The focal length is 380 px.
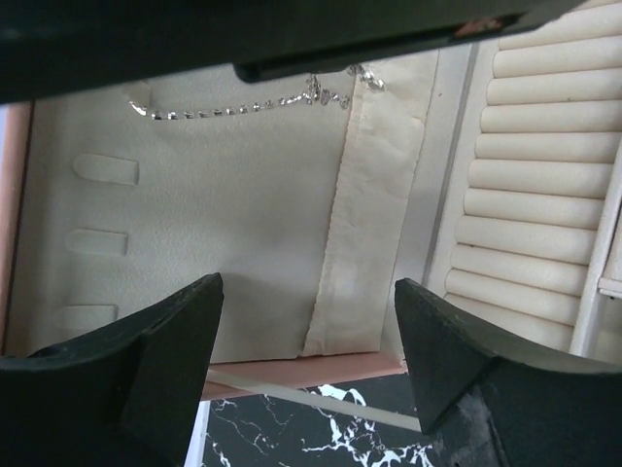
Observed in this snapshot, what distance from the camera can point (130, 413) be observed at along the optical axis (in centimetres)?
7.7

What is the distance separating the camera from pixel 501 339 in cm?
8.6

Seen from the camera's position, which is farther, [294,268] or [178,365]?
[294,268]

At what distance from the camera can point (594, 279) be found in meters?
0.146

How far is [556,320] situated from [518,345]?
0.329 feet

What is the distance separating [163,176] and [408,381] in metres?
0.232

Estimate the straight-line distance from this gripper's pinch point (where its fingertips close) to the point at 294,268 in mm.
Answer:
26

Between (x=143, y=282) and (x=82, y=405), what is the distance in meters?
0.085

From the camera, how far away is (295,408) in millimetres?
359

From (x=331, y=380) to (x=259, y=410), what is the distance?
10.25 inches

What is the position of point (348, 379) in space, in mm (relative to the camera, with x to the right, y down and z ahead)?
(17, 67, 177)

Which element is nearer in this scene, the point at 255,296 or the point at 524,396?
the point at 524,396

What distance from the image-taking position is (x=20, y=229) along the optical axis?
112mm

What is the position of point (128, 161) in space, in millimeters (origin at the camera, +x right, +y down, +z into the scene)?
(-63, -26, 129)

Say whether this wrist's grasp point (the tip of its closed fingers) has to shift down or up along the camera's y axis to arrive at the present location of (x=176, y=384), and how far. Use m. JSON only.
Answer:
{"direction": "down", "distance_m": 0.021}

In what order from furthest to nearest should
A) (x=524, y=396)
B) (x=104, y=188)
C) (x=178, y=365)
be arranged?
(x=104, y=188) > (x=178, y=365) > (x=524, y=396)

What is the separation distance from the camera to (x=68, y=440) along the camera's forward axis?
6.1cm

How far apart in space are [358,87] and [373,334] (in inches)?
4.98

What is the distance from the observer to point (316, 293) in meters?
0.183

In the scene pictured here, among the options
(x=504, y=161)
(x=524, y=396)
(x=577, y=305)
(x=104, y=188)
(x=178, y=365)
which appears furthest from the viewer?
(x=504, y=161)

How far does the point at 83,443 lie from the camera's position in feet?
0.212

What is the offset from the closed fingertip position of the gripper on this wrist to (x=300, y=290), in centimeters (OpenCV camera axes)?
(-0.3, 0.6, 2.8)

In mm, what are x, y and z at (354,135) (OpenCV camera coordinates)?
(19, -47, 176)

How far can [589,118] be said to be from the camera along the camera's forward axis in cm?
15.9

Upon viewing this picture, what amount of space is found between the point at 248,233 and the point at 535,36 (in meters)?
0.162

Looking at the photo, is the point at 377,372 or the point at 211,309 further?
the point at 377,372

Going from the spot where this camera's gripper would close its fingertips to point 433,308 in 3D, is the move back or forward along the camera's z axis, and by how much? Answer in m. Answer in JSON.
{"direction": "back", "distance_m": 0.041}
